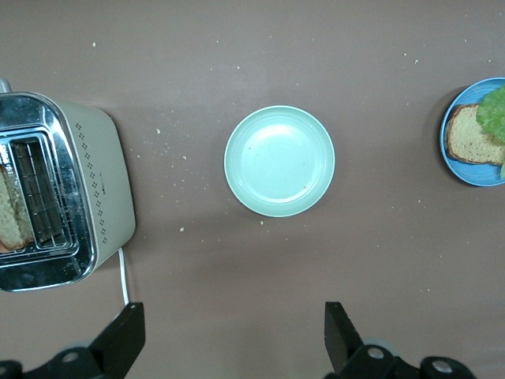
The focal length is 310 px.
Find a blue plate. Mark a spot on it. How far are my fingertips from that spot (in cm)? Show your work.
Where the fingertips would meet: pixel (235, 308), depth ≈ 16.4 cm
Blue plate: pixel (279, 154), depth ≈ 56.3 cm
Ahead = object depth - fingertip depth = 56.3 - 16.4 = 39.9 cm
Right of the fingertips ≈ 5.6 cm
Down from the fingertips ≈ -13.3 cm
Total distance = √(ahead² + right² + down²) = √(39.9² + 5.6² + (-13.3)²) = 42.4 cm
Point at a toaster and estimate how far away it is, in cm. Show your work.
Location: (64, 167)
Edges: (67, 102), (67, 283)
Size in the image = 283 - 102 = 181 px
Real size ≈ 23.9 cm
Depth = focal length × real size / size in the image = 310 × 23.9 / 181 = 40.9 cm
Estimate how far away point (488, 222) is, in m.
0.611
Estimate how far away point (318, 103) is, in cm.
55.7
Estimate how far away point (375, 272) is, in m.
0.614
